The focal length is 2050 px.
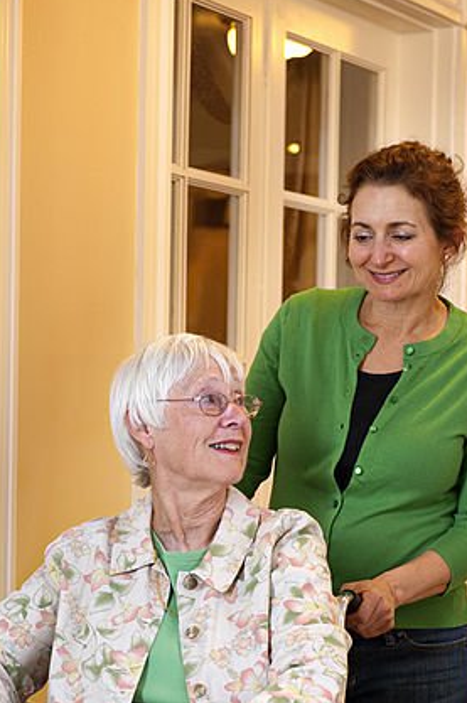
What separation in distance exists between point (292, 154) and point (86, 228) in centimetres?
115

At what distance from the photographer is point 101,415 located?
3.43m

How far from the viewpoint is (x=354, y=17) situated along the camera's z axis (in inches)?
185

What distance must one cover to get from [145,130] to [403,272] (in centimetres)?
66

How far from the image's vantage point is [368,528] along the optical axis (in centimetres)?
309

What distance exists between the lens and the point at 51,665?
8.67 ft

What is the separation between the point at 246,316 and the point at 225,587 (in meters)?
1.67

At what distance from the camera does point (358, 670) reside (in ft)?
10.2

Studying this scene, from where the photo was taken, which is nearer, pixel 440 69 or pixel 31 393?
pixel 31 393

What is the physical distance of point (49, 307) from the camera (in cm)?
326

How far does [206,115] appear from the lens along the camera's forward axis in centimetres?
404

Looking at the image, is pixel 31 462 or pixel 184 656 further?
pixel 31 462

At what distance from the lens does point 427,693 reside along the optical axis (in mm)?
3126

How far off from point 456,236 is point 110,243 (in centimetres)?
63

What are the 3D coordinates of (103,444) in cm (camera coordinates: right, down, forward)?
(-22, 16, 344)

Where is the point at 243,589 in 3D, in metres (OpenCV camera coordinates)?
(0.01, 0.30, 2.60)

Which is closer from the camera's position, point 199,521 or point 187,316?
point 199,521

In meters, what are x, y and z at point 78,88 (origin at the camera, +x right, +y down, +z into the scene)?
(-0.25, -0.42, 3.35)

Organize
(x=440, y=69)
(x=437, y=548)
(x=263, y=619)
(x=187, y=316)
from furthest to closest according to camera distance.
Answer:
1. (x=440, y=69)
2. (x=187, y=316)
3. (x=437, y=548)
4. (x=263, y=619)

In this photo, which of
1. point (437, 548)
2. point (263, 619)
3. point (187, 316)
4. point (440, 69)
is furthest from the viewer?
point (440, 69)

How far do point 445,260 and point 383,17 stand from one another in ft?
5.69

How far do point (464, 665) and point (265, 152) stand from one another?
144 cm

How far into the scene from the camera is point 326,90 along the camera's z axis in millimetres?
4584
